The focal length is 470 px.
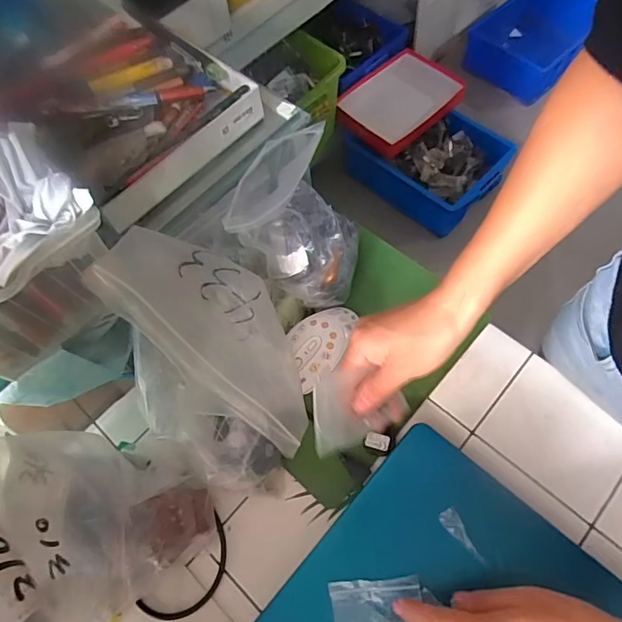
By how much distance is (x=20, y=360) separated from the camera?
0.34 metres

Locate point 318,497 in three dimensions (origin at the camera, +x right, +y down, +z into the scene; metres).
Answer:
(0.007, 0.172, 0.437)

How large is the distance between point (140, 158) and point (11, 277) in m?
0.16

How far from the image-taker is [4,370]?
0.33 metres

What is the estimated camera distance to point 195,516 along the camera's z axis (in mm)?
409

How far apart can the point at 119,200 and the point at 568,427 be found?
44.0cm

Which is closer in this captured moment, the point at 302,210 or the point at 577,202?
the point at 577,202

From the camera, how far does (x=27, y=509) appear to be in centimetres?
29.5

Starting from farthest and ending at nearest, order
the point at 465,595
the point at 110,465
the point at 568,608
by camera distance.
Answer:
the point at 110,465, the point at 465,595, the point at 568,608

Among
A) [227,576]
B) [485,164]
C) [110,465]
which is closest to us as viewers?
[110,465]

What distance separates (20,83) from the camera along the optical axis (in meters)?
0.41

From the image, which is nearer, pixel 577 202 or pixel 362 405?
pixel 577 202

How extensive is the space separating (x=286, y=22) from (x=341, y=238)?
836 mm

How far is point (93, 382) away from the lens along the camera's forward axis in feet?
1.45

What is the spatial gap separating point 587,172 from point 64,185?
1.072 ft

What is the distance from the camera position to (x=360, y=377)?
0.36 meters

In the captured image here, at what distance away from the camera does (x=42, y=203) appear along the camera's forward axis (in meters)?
0.27

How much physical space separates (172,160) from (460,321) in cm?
25.9

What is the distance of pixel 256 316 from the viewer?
377 mm

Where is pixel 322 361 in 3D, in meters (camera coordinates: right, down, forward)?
(0.011, 0.049, 0.454)

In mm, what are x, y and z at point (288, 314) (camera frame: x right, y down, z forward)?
(-22, 3, 480)

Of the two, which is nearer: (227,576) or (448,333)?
(448,333)

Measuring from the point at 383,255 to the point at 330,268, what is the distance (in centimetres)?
8.6
